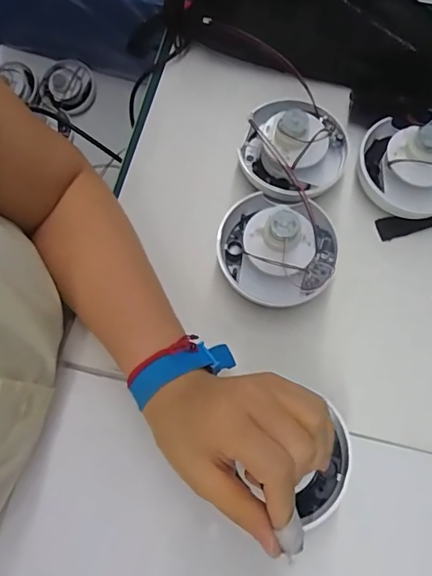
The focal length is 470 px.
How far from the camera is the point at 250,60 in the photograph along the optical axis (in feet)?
1.68

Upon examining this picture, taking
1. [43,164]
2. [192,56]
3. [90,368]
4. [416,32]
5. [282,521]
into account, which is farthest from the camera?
[192,56]

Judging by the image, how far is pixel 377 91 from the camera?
1.655ft

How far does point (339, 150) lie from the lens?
45.7cm

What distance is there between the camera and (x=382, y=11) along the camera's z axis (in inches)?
18.70

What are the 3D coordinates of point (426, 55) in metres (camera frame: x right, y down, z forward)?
(0.224, -0.247, 0.481)

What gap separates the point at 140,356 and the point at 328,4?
0.42m

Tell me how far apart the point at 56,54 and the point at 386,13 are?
27.89 inches

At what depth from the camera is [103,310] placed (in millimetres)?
353

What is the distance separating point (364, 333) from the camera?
19.38 inches

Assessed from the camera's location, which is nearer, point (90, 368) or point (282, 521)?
point (282, 521)

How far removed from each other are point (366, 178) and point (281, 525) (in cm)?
32.0

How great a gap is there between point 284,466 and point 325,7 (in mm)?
473

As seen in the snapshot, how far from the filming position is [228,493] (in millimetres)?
269

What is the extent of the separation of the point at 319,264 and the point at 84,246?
0.20 meters

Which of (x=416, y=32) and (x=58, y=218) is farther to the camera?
(x=416, y=32)

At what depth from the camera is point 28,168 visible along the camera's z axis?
1.171 ft

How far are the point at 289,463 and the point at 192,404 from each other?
0.07 meters

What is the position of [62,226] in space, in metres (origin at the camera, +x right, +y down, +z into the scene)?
(-0.122, -0.049, 0.372)

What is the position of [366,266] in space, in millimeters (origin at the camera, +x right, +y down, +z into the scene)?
(157, -23, 483)

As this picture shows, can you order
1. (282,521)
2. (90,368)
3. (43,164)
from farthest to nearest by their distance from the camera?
(90,368)
(43,164)
(282,521)

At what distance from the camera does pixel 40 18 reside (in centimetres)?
85.5

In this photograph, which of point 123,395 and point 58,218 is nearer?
point 58,218
